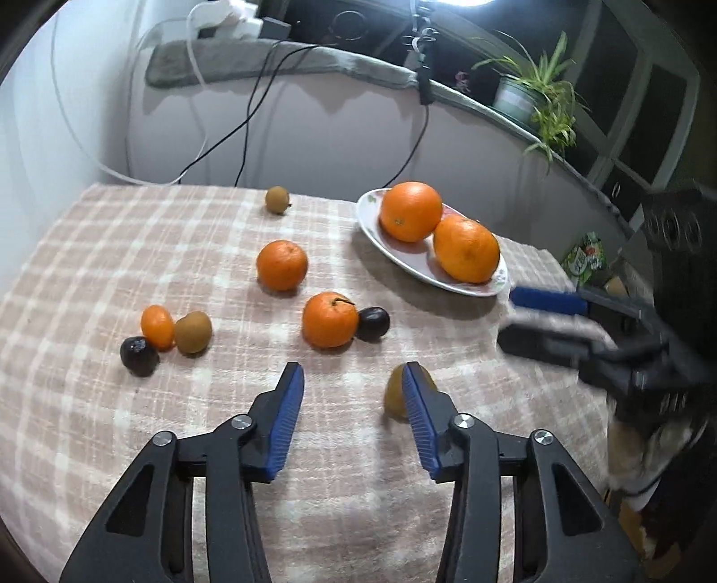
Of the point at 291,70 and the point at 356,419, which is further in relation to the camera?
the point at 291,70

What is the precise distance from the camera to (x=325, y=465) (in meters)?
0.131

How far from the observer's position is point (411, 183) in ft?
0.872

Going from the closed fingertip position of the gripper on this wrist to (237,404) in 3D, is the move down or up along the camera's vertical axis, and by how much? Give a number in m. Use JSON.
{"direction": "down", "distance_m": 0.026}

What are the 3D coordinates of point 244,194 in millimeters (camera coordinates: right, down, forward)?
(-126, -120, 285)

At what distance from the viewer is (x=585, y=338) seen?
0.087m

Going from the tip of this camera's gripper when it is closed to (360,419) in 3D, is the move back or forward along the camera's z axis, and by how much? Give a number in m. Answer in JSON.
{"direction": "forward", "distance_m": 0.025}

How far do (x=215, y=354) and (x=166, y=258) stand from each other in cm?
10.6

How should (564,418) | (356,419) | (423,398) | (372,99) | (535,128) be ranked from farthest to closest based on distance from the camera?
(535,128), (372,99), (564,418), (356,419), (423,398)

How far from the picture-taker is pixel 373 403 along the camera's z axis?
0.546 ft

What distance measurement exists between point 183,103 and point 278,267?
1.237 feet

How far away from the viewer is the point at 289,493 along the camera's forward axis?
114mm

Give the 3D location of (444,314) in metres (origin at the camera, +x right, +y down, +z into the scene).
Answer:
(0.084, 0.015, 0.245)

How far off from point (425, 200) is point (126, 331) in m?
0.284

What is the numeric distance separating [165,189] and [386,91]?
1.168 feet

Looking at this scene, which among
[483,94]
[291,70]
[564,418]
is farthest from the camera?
[483,94]

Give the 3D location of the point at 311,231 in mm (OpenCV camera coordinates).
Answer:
(-43, -68, 273)

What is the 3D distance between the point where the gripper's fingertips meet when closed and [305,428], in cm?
4.9

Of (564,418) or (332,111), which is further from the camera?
(332,111)

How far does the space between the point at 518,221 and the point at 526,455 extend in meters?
0.693

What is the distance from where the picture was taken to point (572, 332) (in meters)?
0.092

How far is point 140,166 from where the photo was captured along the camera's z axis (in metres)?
0.345

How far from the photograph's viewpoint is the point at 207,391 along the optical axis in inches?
5.51

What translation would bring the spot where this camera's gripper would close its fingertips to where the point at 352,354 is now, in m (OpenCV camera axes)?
(0.000, 0.004, 0.059)

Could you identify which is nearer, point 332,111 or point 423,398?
point 423,398

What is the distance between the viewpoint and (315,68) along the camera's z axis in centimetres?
29.7

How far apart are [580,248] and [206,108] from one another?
3.424 ft
